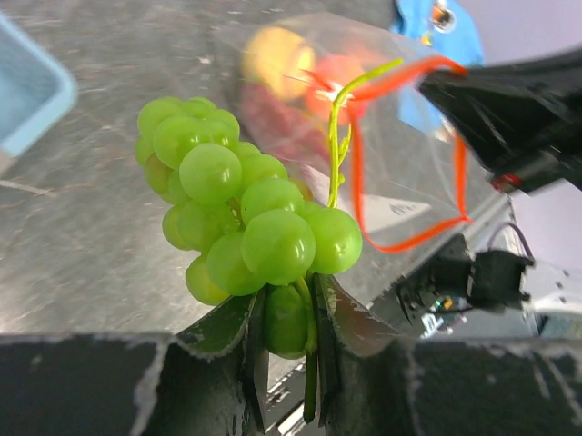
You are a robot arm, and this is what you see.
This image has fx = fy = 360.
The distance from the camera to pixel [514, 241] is 0.783 m.
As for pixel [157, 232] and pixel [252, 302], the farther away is pixel [157, 232].
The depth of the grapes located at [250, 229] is 0.104 m.
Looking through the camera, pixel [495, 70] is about 0.221 m away.
